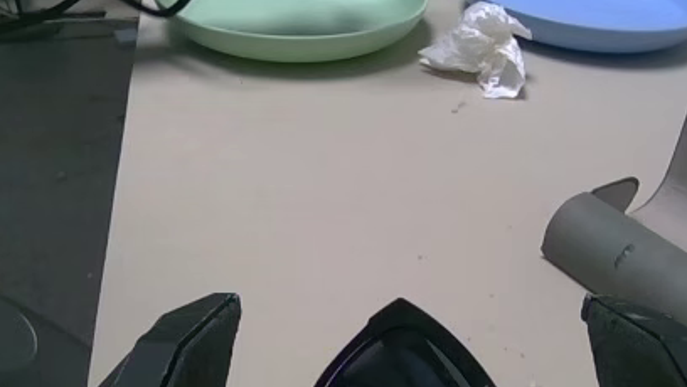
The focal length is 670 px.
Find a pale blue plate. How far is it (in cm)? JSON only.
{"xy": [580, 0], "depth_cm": 53.2}
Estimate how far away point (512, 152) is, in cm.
35.0
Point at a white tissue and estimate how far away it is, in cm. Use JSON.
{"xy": [482, 46], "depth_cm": 40.0}
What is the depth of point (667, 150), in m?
0.363
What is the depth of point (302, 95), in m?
0.382
